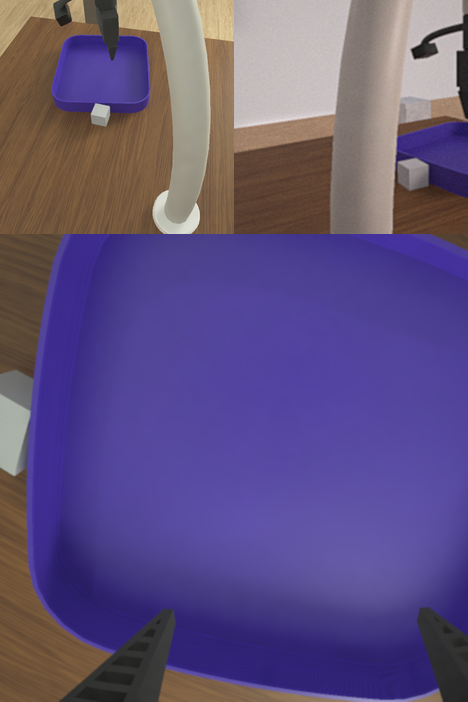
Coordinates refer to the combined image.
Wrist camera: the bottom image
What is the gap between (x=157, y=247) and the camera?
184 mm

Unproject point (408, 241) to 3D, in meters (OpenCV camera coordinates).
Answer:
(0.074, -0.099, 0.149)

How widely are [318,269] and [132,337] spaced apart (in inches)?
3.88

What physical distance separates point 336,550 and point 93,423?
0.155 metres

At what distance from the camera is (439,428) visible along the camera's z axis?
0.201 metres

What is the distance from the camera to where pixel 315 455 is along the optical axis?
0.699ft

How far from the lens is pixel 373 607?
24.4 cm

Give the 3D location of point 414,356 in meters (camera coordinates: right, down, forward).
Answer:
(0.091, -0.057, 0.190)

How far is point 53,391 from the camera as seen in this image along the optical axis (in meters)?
0.192

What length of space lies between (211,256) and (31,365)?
118mm

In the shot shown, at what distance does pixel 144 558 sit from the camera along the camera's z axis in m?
0.245

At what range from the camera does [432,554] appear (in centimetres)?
22.8

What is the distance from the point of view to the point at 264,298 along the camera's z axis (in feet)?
0.618

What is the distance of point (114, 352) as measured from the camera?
20.4cm

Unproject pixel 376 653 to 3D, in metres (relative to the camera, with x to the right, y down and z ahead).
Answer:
(0.098, 0.131, 0.259)
